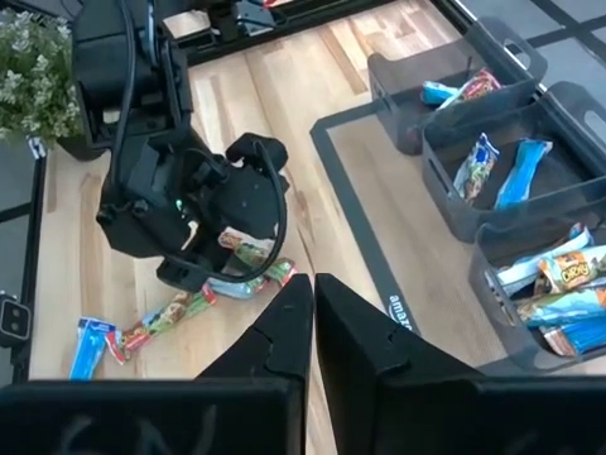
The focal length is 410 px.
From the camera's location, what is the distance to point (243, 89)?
68.9cm

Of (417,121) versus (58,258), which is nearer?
(417,121)

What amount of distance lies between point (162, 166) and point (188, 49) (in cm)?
52.6

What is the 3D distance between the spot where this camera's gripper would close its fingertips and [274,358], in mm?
47

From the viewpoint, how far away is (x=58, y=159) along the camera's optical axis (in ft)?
2.165

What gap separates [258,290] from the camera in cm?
48.2

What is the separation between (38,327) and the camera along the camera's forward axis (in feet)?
1.646

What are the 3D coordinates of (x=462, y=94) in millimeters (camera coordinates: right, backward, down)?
(212, -557, -178)

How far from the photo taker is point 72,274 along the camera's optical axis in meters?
0.538

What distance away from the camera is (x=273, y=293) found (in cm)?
48.7

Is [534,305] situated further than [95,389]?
Yes

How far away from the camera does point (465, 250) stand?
487mm

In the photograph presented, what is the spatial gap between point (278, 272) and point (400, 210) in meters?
0.175

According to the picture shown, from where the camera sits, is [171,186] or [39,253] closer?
[171,186]

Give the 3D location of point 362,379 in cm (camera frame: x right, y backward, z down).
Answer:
(1.0, -6.9, 2.5)

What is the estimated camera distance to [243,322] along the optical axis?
474mm

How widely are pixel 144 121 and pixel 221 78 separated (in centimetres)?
44.7

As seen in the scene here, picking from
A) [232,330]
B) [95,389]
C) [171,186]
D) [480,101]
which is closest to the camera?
[95,389]

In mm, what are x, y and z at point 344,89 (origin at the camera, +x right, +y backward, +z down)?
(64, -656, -220)

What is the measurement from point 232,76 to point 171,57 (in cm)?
42.9

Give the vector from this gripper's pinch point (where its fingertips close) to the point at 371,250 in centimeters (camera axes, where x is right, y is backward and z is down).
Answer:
(7.8, -39.2, 1.0)

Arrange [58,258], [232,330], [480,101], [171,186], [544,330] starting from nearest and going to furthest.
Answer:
[171,186] < [544,330] < [232,330] < [480,101] < [58,258]

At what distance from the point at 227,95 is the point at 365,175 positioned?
28.7 cm

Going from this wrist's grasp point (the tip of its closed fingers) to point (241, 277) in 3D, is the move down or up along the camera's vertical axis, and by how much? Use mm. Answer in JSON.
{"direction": "down", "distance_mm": 31}

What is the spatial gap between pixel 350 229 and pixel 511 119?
0.826ft

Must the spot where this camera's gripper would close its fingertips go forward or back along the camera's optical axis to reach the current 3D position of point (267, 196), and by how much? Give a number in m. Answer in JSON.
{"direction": "forward", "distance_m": 0.255}

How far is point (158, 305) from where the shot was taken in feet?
1.635
